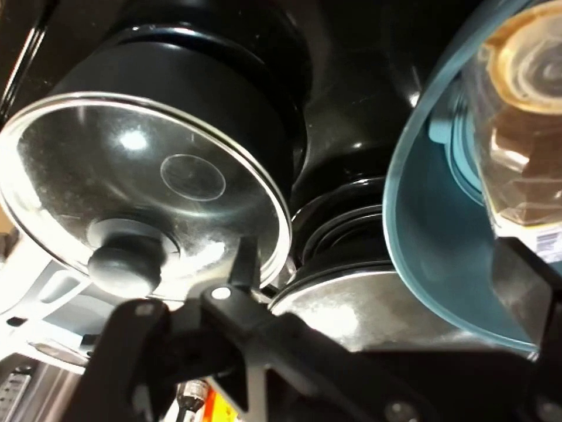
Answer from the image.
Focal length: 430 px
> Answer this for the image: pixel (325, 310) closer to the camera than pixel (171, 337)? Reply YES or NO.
NO
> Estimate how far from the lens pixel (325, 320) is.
0.379 m
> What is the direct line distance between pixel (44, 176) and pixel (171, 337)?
0.216 m
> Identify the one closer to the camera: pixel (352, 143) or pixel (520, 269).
pixel (520, 269)
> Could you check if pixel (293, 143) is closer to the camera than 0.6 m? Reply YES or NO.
YES
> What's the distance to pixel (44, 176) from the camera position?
0.279 m
